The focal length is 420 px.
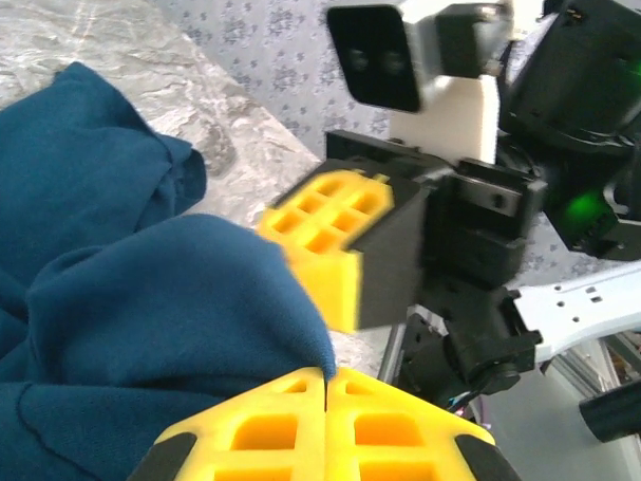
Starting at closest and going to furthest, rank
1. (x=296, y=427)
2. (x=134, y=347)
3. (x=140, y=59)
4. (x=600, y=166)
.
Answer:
(x=296, y=427) < (x=134, y=347) < (x=600, y=166) < (x=140, y=59)

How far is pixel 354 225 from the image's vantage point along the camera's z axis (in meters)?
0.147

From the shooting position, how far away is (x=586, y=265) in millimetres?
661

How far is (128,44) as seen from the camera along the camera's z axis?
53.1cm

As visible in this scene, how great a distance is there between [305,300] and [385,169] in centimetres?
8.2

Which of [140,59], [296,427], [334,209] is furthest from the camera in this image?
[140,59]

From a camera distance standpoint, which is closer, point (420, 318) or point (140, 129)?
point (140, 129)

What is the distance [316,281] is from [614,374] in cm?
108.4

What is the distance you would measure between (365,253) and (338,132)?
84 millimetres

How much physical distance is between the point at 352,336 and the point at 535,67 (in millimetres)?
341

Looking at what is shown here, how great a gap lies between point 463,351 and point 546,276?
1.218 ft

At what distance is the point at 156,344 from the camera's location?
4.54 inches

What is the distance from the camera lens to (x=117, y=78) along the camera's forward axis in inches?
18.92

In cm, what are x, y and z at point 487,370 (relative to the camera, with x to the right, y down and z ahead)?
(15.9, 12.4, 39.5)

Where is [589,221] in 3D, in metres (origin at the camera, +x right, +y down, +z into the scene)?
(0.150, -0.011, 0.229)

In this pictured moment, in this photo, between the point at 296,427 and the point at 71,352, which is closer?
the point at 296,427

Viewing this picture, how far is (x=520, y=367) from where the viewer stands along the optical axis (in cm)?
39.3

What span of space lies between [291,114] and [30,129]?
0.449 meters

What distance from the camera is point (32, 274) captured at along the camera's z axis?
0.911 feet

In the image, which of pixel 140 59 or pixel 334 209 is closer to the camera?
pixel 334 209

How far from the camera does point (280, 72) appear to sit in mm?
698

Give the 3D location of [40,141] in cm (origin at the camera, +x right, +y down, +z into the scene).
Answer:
(-23.1, -8.2, 33.6)

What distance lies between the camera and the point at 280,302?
0.322 ft
